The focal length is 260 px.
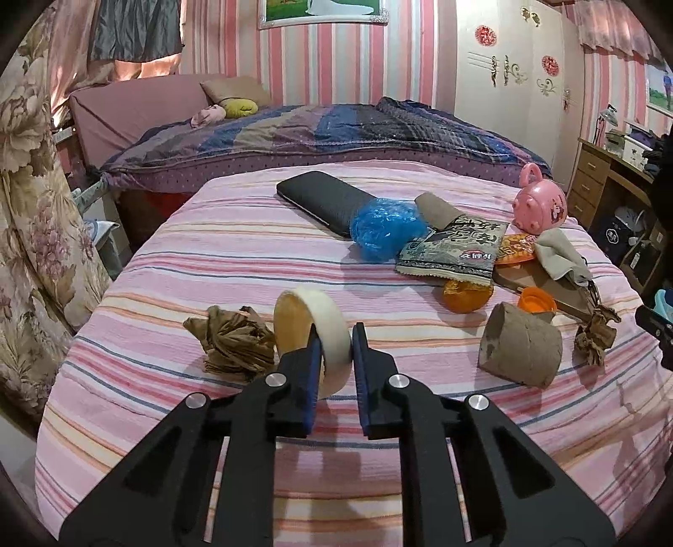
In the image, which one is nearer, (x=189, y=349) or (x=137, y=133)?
(x=189, y=349)

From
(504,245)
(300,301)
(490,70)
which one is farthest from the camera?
(490,70)

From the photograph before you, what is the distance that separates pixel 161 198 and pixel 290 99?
79.75 inches

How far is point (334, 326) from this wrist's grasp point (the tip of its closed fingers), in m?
0.02

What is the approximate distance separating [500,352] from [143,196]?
1.31m

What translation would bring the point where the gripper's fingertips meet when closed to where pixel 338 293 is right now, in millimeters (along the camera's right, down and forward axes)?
(2, -14, 80)

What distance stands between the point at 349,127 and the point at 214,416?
955mm

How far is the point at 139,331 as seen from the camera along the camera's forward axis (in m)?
0.16

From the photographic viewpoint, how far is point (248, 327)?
0.15 meters

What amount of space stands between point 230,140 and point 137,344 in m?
0.91

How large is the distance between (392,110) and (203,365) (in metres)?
1.69

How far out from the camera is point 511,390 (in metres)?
0.13

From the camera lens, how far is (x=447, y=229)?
252 millimetres

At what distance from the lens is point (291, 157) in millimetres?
796

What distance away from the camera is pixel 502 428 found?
50mm

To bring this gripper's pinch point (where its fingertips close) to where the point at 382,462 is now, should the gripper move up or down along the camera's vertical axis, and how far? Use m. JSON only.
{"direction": "down", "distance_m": 0.067}

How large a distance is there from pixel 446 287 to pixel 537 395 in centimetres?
11.3

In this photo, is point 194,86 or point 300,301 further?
point 194,86

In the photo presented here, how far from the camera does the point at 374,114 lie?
1.14m

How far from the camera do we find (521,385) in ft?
0.43

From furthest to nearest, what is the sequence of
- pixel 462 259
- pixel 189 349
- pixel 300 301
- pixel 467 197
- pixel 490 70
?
pixel 490 70 → pixel 467 197 → pixel 462 259 → pixel 189 349 → pixel 300 301

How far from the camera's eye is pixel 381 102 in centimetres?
217.7

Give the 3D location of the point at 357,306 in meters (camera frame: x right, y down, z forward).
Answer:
(0.016, 0.030, 0.200)

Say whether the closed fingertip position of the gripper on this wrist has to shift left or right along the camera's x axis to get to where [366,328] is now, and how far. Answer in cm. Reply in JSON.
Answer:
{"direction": "right", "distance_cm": 2.2}

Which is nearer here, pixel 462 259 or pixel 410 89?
pixel 462 259

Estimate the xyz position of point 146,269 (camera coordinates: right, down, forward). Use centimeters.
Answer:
(-20.3, 0.2, 22.4)

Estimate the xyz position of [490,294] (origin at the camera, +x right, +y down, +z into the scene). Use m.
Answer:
(0.124, 0.022, 0.184)
